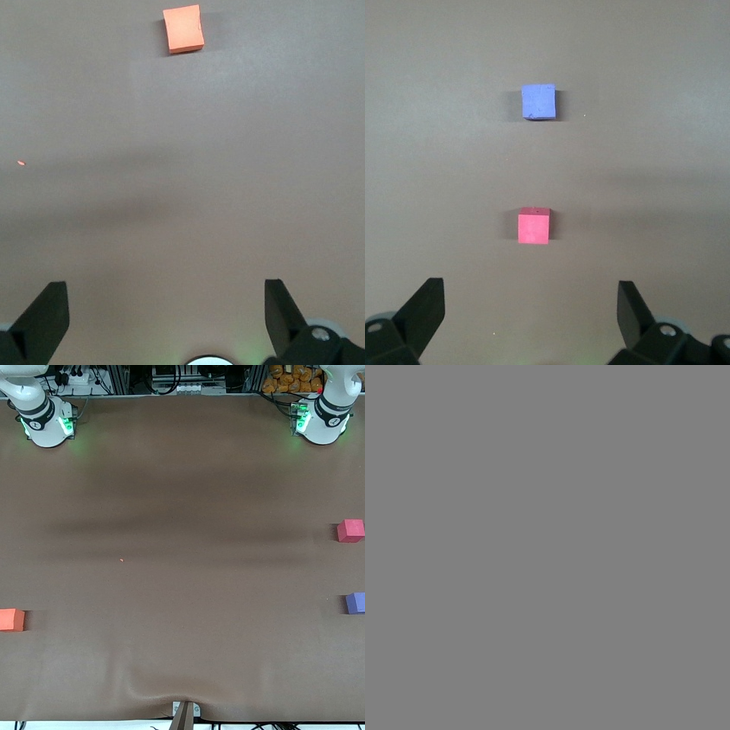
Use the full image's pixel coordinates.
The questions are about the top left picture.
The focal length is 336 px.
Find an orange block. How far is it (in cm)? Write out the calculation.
Position in the image: (183, 28)
Endpoints: (166, 32), (202, 27)
Size in pixels = √((202 − 166)² + (32 − 27)²) = 36 px
True size ≈ 6.1 cm
Depth = focal length × true size / size in pixels = 336 × 6.1 / 36 = 56.9 cm
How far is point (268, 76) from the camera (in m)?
0.620
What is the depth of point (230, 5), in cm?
59.6
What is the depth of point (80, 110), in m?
0.630
